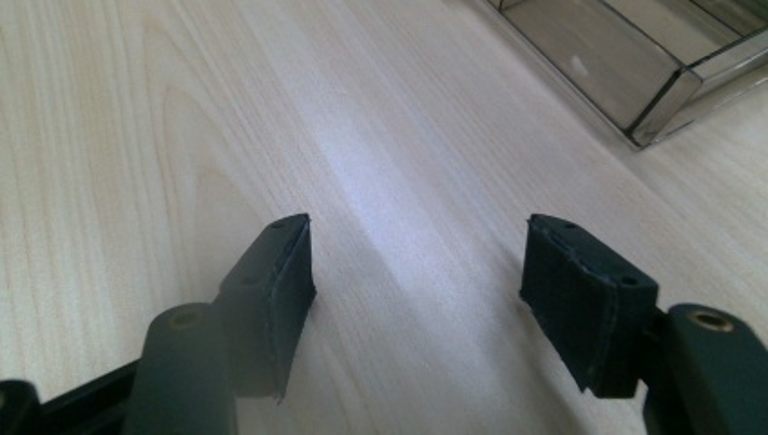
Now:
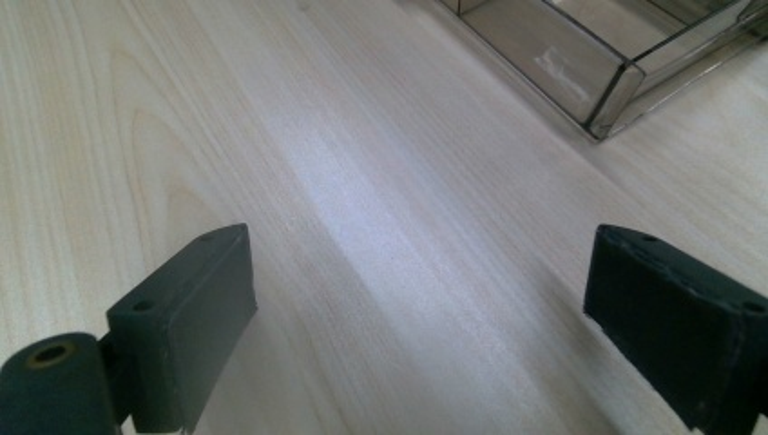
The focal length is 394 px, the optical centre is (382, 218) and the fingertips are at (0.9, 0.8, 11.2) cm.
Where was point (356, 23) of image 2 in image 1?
[394, 11]
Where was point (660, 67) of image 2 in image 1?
[711, 76]
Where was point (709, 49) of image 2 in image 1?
[760, 61]
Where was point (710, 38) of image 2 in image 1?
[762, 50]
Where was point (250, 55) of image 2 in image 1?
[285, 37]
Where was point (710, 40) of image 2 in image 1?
[762, 52]
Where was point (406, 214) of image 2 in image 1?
[439, 210]
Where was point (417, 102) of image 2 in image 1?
[454, 96]
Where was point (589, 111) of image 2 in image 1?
[633, 116]
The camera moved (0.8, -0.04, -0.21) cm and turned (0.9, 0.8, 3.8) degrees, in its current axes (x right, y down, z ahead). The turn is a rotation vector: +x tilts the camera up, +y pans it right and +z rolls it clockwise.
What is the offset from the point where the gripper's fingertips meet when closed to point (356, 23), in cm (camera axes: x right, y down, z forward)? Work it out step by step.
Same point in image 1: (394, 11)
Lens distortion: small
With the camera's turn undone = (394, 11) rotated by (-0.9, -0.8, -3.8) degrees = (375, 19)
Disparity in x = 375 − 356 = 19 px
Pixels from centre = 375 − 382 = -7 px
Depth = (focal length × move right − pixels from centre × move ahead) ÷ disparity = (394 × 0.8 − (-7) × (-0.21)) ÷ 19 = (315.2 − 1.47) ÷ 19 = 313.73 ÷ 19 = 16.5 cm
Right of the camera = (x − centre x) × depth ÷ focal length = (356 − 382) × 16.5 ÷ 394 = -1.1 cm
Down from the camera = (y − centre y) × depth ÷ focal length = (23 − 218) × 16.5 ÷ 394 = -8.2 cm
Offset = (right, down, depth) − fingertips = (-1.1, -8.2, 16.5) − (0.9, 0.8, 11.2) = (-2.0, -9.0, 5.3) cm
Is that point where the fingertips would close? no
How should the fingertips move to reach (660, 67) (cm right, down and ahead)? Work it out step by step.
Same point in image 1: (711, 76)
Lens distortion: small
With the camera's turn undone = (711, 76) rotated by (-0.9, -0.8, -3.8) degrees = (690, 64)
Disparity in x = 690 − 660 = 30 px
Pixels from centre = 690 − 382 = 308 px
Depth = (focal length × move right − pixels from centre × move ahead) ÷ disparity = (394 × 0.8 − 308 × (-0.21)) ÷ 30 = (315.2 − (-64.68)) ÷ 30 = 379.88 ÷ 30 = 12.7 cm
Right of the camera = (x − centre x) × depth ÷ focal length = (660 − 382) × 12.7 ÷ 394 = 9.0 cm
Down from the camera = (y − centre y) × depth ÷ focal length = (67 − 218) × 12.7 ÷ 394 = -4.9 cm
Offset = (right, down, depth) − fingertips = (9.0, -4.9, 12.7) − (0.9, 0.8, 11.2) = (8.1, -5.7, 1.5) cm
Is that point where the fingertips would close? no
